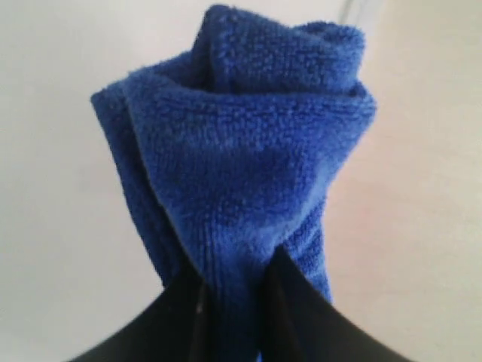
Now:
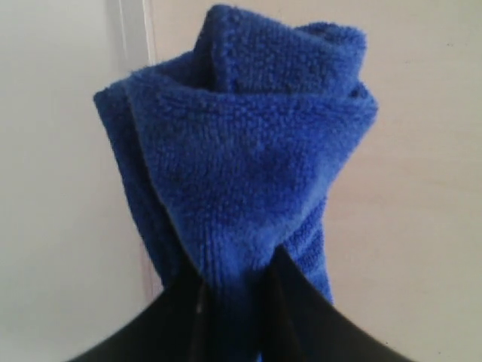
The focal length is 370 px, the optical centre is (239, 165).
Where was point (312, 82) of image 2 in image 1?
moved
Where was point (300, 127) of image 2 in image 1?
moved
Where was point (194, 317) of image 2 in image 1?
on the gripper
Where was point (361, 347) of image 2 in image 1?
on the gripper
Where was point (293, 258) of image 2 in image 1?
on the gripper
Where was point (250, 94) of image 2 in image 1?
moved
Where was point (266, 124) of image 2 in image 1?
moved
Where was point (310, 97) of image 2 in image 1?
moved
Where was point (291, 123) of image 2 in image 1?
moved
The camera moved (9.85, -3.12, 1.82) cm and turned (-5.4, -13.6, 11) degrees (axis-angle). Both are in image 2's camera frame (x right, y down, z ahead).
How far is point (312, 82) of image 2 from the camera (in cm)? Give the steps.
Match in image 1: it moved, so can't triangulate
Depth ≈ 8.2 cm
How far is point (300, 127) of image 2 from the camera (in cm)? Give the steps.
Match in image 1: it moved, so can't triangulate
Depth ≈ 8.1 cm
